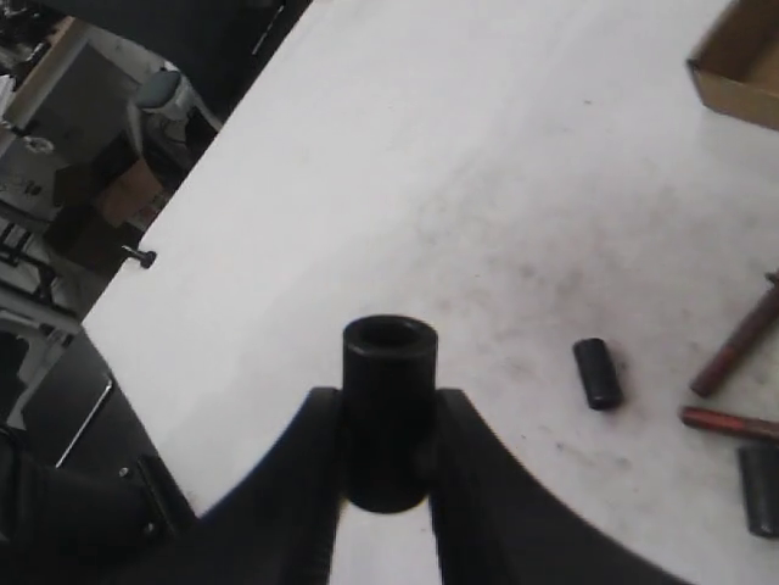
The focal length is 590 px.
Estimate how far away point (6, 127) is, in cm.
148.8
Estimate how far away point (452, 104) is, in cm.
50.0
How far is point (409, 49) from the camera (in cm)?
57.5
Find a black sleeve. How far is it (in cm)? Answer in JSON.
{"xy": [390, 365], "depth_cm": 10.1}
